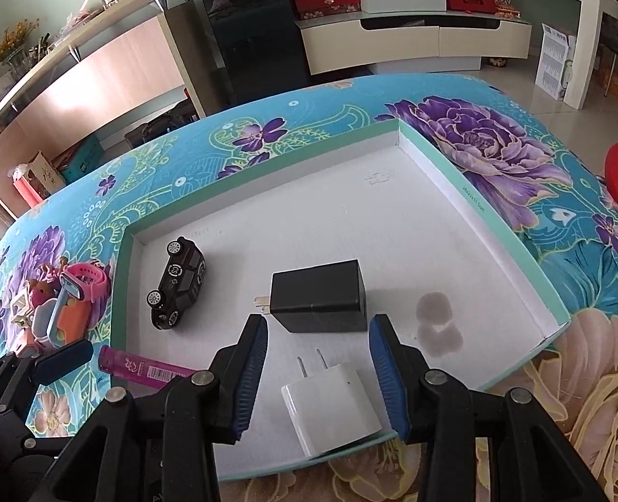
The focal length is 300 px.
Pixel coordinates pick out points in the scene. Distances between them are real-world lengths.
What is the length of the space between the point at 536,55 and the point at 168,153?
2132 millimetres

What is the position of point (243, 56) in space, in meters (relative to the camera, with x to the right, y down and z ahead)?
(-0.275, -0.799, 1.011)

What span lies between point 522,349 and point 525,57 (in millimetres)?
1896

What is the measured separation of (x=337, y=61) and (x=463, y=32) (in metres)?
0.673

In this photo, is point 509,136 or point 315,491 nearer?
point 315,491

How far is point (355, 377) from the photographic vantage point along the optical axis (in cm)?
14.3

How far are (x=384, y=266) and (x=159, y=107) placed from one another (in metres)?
1.729

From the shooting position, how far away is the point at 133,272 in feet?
0.800

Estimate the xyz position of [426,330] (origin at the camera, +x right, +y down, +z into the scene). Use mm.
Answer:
(73, 50, 171)

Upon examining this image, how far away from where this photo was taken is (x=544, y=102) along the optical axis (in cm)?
99.9

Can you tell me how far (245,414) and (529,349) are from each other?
0.173 meters

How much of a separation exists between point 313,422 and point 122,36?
1.558 metres

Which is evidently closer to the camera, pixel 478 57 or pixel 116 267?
pixel 116 267

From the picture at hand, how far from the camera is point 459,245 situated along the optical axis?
0.199m

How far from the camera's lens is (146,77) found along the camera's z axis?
1094 mm

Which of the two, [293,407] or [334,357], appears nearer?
[293,407]

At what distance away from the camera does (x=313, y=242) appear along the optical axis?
0.230 meters

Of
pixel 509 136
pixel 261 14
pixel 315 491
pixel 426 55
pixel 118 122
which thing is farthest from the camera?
pixel 118 122

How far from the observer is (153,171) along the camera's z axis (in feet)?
1.131

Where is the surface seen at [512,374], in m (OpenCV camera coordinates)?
(0.124, 0.077, 0.139)

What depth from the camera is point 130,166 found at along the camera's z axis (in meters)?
0.368

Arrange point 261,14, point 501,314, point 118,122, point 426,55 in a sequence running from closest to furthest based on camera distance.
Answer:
point 501,314 → point 261,14 → point 426,55 → point 118,122

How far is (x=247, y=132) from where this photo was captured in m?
0.341
